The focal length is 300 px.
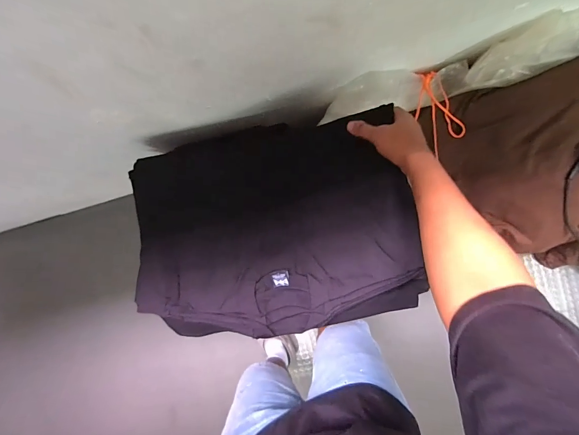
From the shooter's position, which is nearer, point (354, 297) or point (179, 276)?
point (354, 297)

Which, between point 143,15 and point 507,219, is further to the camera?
point 507,219

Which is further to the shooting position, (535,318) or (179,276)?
(179,276)

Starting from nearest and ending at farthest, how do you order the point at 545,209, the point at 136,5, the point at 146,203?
the point at 136,5, the point at 146,203, the point at 545,209

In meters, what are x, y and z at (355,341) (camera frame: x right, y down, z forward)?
(0.165, 0.311, 0.754)

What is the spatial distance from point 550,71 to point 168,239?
0.884 metres

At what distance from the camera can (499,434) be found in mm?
212

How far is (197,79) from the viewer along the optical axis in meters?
0.422

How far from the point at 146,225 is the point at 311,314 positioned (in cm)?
37.3

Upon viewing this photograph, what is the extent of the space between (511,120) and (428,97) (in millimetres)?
195

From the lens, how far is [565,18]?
0.568 m

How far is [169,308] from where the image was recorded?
0.601 meters

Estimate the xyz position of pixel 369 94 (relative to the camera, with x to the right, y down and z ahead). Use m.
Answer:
(0.173, -0.264, 0.647)

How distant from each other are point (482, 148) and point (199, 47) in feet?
2.160

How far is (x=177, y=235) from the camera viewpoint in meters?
0.621

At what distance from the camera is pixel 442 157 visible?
718 millimetres

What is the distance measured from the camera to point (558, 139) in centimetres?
68.2

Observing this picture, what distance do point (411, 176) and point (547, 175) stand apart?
484 millimetres

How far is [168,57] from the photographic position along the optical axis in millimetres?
362

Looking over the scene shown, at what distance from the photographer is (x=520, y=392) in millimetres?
219

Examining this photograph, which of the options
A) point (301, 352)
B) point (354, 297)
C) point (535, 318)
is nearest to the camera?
point (535, 318)

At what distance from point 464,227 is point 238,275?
40.8 cm

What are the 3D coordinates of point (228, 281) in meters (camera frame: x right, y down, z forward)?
(-0.123, 0.129, 0.602)
